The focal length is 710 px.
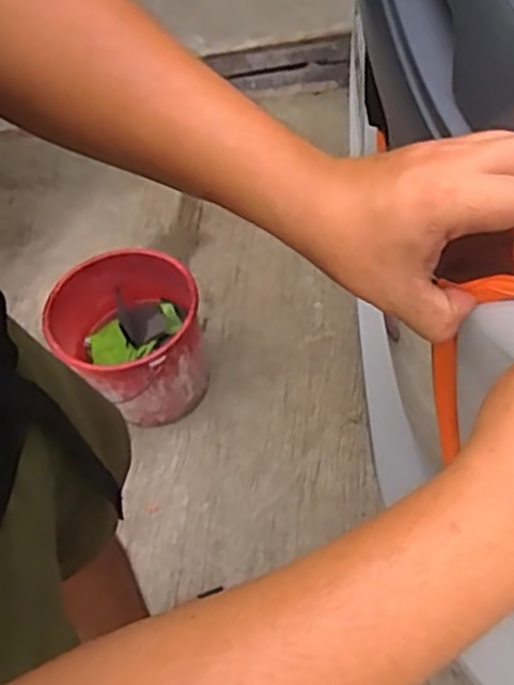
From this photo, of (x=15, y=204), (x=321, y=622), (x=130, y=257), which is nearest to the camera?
(x=321, y=622)

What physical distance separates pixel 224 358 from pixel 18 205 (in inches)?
30.27

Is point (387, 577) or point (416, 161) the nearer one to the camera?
point (387, 577)

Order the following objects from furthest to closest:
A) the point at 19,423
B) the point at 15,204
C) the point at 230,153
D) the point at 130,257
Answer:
the point at 15,204
the point at 130,257
the point at 19,423
the point at 230,153

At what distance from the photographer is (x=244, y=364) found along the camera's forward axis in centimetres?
150.0

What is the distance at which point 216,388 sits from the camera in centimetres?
149.0

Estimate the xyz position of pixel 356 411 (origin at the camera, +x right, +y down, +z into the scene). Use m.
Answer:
(0.206, 0.144, 1.427)

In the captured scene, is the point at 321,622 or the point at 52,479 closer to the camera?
the point at 321,622

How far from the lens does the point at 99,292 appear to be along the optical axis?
1.438 meters

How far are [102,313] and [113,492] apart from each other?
78.0 cm

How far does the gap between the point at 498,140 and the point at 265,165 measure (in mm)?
119

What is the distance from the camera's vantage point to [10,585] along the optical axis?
0.509 meters

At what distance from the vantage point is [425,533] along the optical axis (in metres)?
0.241

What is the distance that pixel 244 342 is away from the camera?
1.580m

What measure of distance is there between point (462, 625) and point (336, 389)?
1.246 metres

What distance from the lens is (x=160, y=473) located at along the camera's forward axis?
1.406 meters

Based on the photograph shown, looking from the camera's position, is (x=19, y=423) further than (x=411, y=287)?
Yes

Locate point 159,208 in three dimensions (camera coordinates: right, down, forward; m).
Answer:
(-0.221, -0.317, 1.802)

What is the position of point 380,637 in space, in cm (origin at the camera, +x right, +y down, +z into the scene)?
(4.2, 10.0, 23.1)

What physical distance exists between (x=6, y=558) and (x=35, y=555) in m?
0.039

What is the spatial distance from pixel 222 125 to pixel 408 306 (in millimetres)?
132

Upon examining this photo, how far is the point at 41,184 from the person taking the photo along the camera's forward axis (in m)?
1.964

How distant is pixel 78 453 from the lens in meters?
0.633
